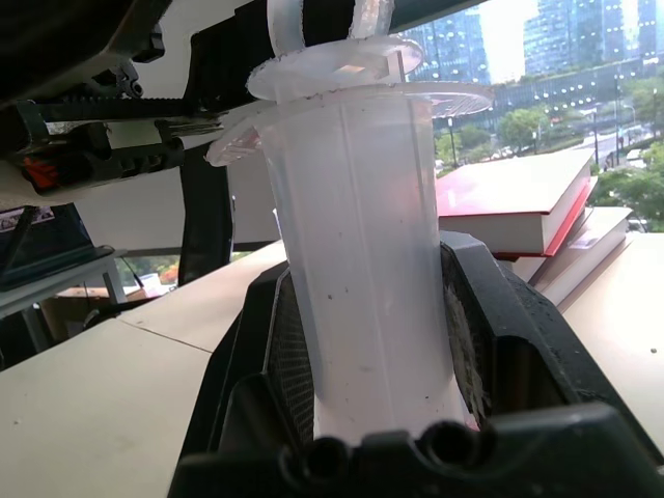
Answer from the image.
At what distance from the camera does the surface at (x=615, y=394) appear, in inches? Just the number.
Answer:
2.4
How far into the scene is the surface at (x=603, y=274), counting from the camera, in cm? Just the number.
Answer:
46.2
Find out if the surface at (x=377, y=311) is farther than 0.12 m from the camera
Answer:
no
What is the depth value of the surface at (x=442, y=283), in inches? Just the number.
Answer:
3.4
